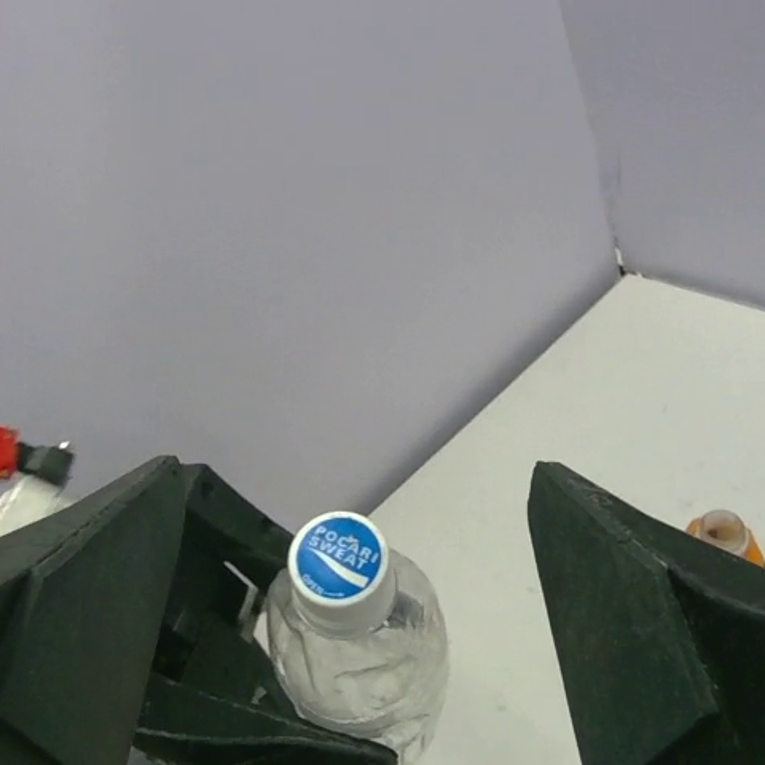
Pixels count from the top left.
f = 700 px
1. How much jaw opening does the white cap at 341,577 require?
I'd say 3 cm.
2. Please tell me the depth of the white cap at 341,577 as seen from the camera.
Depth: 19 cm.
